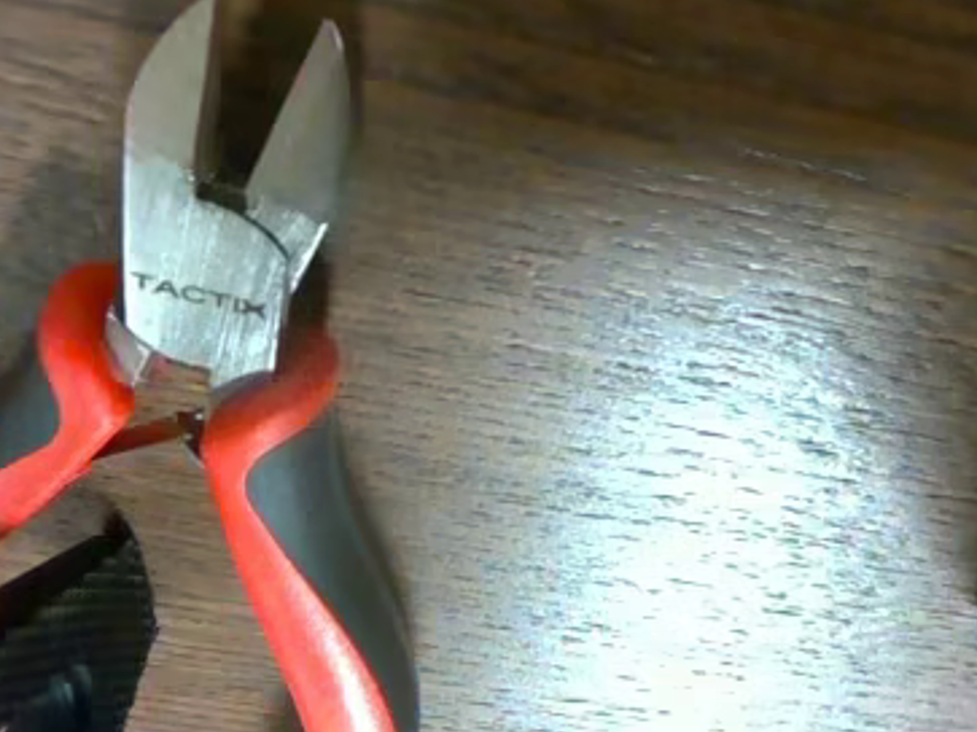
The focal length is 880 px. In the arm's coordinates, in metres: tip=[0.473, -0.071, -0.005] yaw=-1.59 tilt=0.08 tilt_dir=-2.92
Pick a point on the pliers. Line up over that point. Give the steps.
Pliers: at (184, 305)
Spot straight below the gripper: (555, 568)
Offset right in the picture ≈ -0.029 m
Offset up in the picture ≈ 0.041 m
Picture right, in the arm's axes = (cos(yaw), sin(yaw)) = (cos(-1.59), sin(-1.59)) = (-0.019, -1.000)
Picture up, in the arm's axes = (-sin(yaw), cos(yaw)) = (1.000, -0.019)
Move = offset right * picture right + offset up * picture up = -0.029 * (-0.019, -1.000) + 0.041 * (1.000, -0.019) = (0.042, 0.028) m
Target = tip + move = (0.473, -0.071) + (0.042, 0.028) = (0.515, -0.043) m
Length of the move = sqrt(0.042^2 + 0.028^2) = 0.050 m
Lined up to begin with (within 0.02 m)? 0.050 >= 0.02, so no
